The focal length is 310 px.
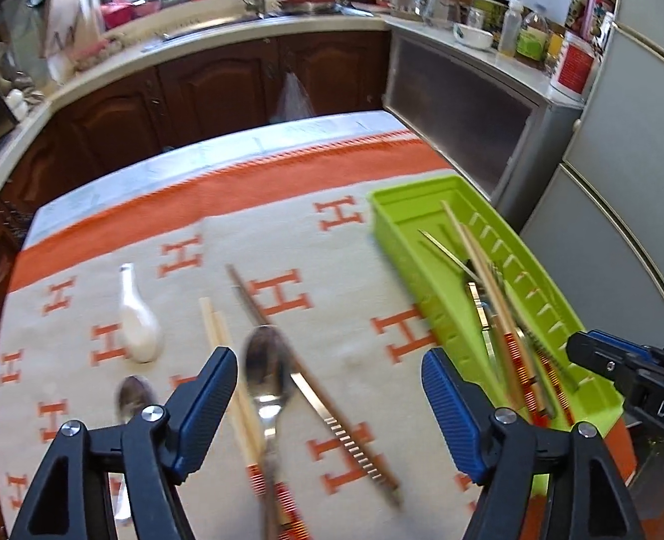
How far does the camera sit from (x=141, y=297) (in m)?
0.262

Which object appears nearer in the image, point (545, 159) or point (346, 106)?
point (545, 159)

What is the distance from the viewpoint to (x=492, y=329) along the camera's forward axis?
241 millimetres

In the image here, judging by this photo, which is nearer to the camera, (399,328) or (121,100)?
(399,328)

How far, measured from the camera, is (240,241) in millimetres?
305

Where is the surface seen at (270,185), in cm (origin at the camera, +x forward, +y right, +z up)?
(35.9, -7.4, 10.2)

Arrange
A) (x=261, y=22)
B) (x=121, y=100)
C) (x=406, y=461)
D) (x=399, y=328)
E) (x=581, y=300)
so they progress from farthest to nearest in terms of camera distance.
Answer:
1. (x=261, y=22)
2. (x=121, y=100)
3. (x=581, y=300)
4. (x=399, y=328)
5. (x=406, y=461)

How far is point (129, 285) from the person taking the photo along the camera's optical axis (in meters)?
0.259

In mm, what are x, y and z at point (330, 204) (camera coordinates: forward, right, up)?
(341, -1, 74)

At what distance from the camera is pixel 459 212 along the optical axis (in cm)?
32.5

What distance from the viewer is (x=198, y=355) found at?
0.232m

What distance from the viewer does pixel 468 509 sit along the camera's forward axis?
0.161m

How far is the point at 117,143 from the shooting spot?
0.726 meters

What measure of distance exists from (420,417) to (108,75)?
1011 millimetres

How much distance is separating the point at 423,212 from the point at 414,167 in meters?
0.101

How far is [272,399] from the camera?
20.8 cm

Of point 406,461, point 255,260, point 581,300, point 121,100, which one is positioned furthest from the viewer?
point 121,100

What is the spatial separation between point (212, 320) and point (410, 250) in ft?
0.582

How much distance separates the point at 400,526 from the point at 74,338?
1.117 ft

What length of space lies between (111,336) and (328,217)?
0.840 feet

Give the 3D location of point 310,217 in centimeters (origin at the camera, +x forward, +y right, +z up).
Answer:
(32.7, -2.3, 5.6)

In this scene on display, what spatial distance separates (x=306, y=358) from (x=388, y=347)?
0.067 meters

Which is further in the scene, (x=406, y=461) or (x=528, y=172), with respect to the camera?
(x=528, y=172)
